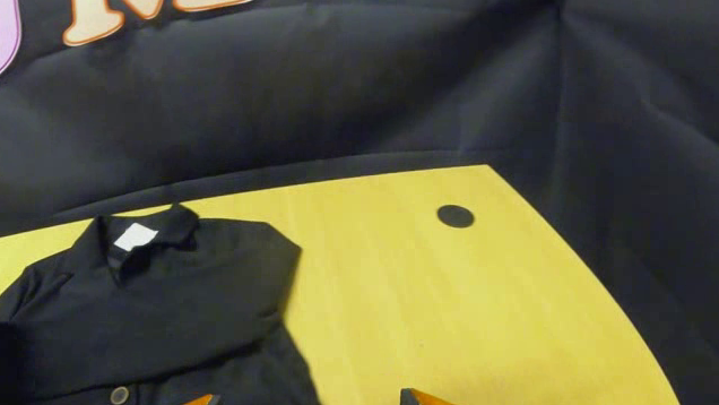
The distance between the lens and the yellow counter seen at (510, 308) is 14 in.
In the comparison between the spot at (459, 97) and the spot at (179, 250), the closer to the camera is the spot at (179, 250).
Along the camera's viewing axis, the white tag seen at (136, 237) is 18 in out.
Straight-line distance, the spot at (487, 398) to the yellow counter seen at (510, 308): 5 in.
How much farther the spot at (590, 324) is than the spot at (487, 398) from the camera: 3 in.
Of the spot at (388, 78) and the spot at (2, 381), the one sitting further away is the spot at (388, 78).
